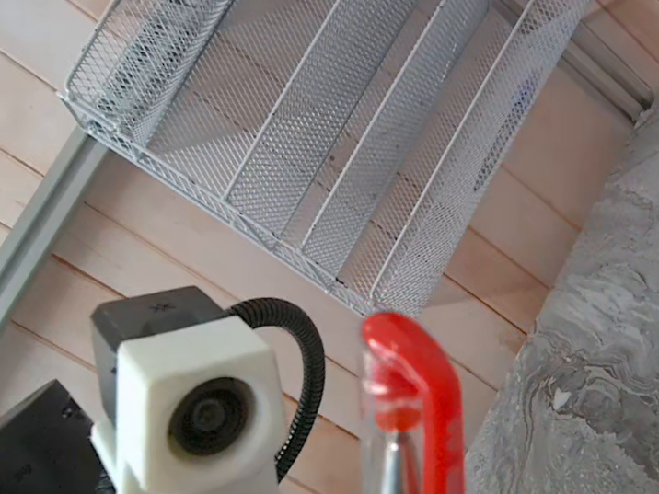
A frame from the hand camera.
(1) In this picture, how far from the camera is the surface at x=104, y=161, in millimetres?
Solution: Approx. 585 millimetres
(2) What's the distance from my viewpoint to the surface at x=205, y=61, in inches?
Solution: Approx. 22 inches
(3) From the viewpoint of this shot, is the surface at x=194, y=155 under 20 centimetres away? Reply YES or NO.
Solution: NO
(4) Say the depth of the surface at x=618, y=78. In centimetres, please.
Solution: Approx. 66 centimetres
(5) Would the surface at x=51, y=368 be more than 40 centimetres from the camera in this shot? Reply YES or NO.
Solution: YES
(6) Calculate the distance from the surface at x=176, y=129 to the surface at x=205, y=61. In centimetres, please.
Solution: Approx. 6 centimetres
